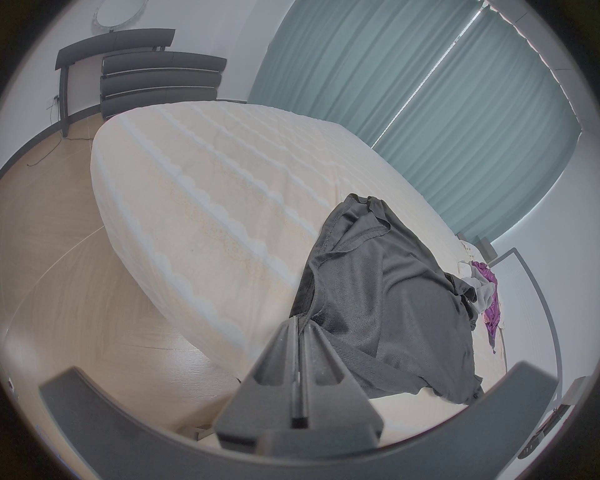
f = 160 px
Q: From pixel (402,183), how far is pixel (233,272), in mm? Roughly is fine.
A: 1007mm
Q: Between pixel (335,99) and pixel (250,267), how far is it, in mm? Roughly is fine.
A: 1821mm
Q: Out of pixel (384,249) and pixel (236,266), which one is the farther away?
A: pixel (384,249)
Q: Depth reading at pixel (343,250), in mm? Roughly is fine.
A: 202mm
Q: Say how far pixel (384,249) is from pixel (343,250). Report lengths in mm. Roughly is fine.
A: 106mm
Q: Identify whichever of pixel (250,267) and pixel (402,183) lies farther from the camera.
A: pixel (402,183)
Q: Say the depth of pixel (335,99). Report lengths in mm. Roughly is fine.
A: 1247mm
